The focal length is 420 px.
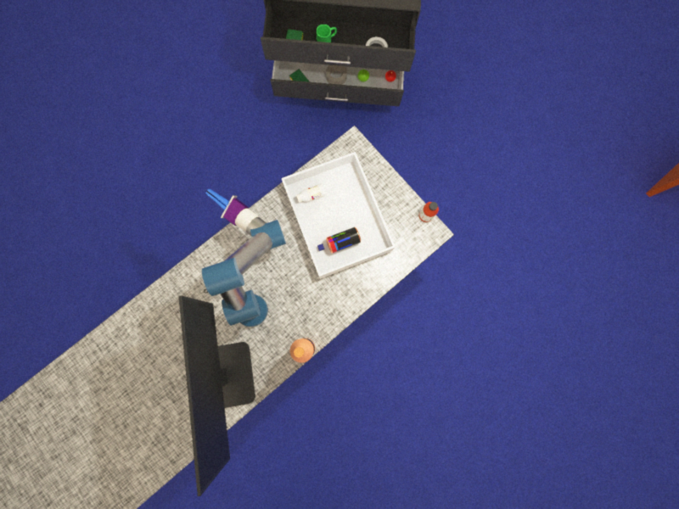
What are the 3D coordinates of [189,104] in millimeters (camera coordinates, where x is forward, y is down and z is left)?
(2646, -947, 947)

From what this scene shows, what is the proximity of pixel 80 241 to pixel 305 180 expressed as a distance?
1.628 metres

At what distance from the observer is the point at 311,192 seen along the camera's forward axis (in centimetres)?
160.1

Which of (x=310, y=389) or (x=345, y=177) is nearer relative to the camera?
(x=345, y=177)

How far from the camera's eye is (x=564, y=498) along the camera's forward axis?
89.28 inches

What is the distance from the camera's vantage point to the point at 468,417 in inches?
91.89

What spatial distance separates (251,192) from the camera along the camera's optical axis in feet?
8.363

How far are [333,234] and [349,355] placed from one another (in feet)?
3.416

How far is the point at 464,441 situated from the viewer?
7.581 feet

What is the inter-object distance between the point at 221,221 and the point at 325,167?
1109mm

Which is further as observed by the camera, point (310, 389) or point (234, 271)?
point (310, 389)

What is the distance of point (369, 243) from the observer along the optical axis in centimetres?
161.9

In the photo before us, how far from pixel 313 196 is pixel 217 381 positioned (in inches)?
29.24

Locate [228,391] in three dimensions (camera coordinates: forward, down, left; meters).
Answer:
(1.502, 0.492, 0.397)

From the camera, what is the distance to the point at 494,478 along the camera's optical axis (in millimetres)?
2280

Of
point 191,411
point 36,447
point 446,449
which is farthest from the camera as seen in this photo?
point 446,449

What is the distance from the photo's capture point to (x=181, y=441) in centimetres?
147.8
